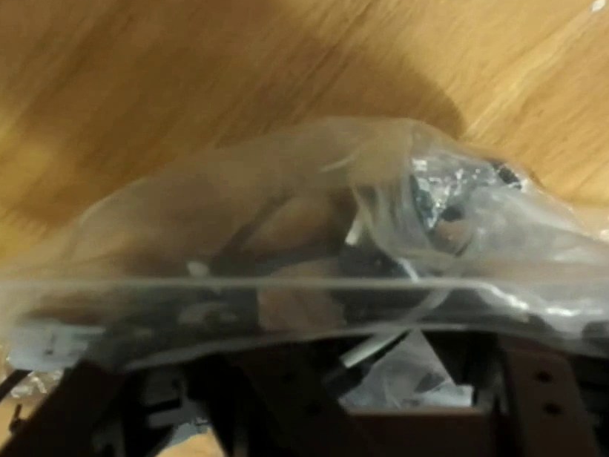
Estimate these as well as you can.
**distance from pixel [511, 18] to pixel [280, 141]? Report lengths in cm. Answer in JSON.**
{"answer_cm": 8.5}

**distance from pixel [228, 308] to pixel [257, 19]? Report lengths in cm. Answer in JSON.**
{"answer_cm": 8.5}

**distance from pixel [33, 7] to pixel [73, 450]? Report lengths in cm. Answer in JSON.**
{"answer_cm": 10.6}

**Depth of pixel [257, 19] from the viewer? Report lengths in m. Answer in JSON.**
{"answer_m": 0.153}

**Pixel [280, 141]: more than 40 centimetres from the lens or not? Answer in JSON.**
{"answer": false}

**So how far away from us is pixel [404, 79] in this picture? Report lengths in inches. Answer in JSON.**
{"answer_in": 7.2}

